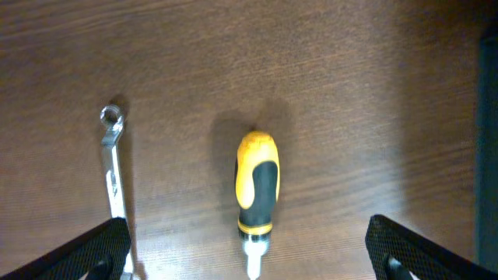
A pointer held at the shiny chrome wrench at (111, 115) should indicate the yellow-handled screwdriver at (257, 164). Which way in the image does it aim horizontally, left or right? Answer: right
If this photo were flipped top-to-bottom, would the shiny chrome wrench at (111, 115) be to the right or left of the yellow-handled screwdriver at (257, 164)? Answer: left
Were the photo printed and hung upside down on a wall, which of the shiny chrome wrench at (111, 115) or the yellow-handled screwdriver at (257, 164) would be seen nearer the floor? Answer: the shiny chrome wrench
